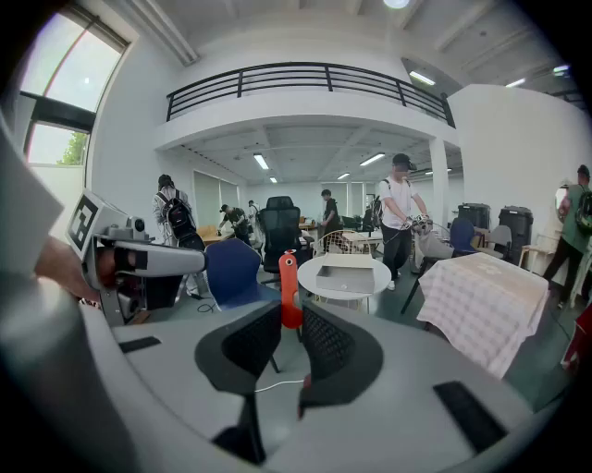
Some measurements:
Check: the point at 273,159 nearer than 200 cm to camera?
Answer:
no
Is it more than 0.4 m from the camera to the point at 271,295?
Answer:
yes
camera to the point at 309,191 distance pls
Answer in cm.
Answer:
562.8 cm
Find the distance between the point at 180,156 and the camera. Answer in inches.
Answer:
92.1 in
